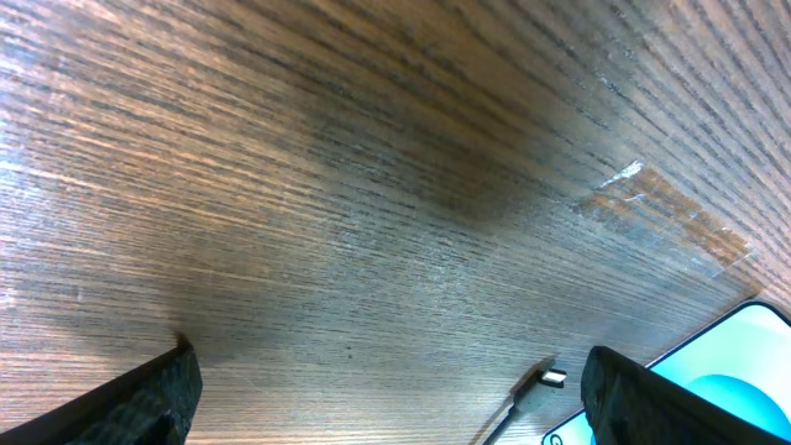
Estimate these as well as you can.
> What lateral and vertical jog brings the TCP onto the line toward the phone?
right 14.5 centimetres / down 5.7 centimetres
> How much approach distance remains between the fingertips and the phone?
5.7 centimetres
